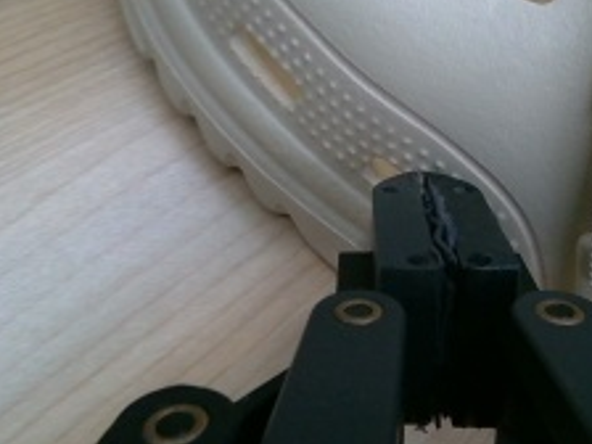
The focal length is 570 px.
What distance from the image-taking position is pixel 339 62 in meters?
0.10

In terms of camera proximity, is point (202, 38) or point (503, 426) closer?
point (503, 426)

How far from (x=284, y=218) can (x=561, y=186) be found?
0.07 metres

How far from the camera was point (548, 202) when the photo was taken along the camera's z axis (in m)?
0.09

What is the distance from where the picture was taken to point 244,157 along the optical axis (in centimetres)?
11.9

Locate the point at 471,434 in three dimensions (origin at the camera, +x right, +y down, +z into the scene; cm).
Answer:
(4.4, 5.3, 13.8)

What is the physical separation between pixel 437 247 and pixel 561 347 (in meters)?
0.03

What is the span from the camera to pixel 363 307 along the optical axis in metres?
0.07

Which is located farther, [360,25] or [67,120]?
[67,120]

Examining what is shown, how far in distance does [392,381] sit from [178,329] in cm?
7.8

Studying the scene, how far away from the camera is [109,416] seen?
0.12 meters

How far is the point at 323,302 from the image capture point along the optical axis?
7.5 cm

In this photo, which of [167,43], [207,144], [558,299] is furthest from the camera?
[207,144]

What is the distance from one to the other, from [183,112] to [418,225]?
3.00 inches

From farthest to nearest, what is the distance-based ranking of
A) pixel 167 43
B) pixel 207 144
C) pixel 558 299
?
pixel 207 144 > pixel 167 43 > pixel 558 299

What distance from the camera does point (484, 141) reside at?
3.72 inches

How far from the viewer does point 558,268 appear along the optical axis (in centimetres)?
9.9

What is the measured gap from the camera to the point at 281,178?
0.12 meters

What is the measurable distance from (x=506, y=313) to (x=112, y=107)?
0.336 ft

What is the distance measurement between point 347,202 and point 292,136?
0.02 meters

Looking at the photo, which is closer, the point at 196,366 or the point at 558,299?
the point at 558,299

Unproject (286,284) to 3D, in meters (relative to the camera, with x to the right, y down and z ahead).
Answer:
(-0.002, 0.015, 0.137)

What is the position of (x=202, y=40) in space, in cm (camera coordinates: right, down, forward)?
(-1.8, -3.5, 11.2)
